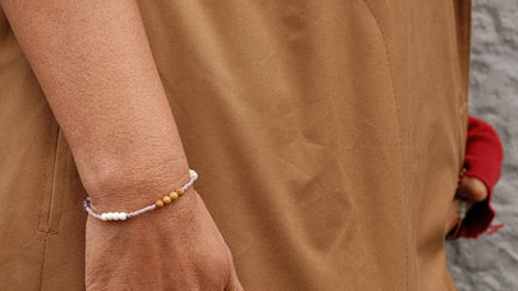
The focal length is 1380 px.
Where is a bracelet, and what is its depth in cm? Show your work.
Pixel: (146, 208)
Edge pixels: (91, 216), (197, 177)
Size in the image = √((197 − 91)² + (216 − 177)²) = 113 px
Actual size ≈ 7.0 cm
Distance from the camera = focal length × actual size ÷ size in the image = 1380 × 7.0 ÷ 113 = 85.5 cm
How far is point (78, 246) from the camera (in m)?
0.892
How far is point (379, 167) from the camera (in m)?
0.958
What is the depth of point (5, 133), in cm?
89.3
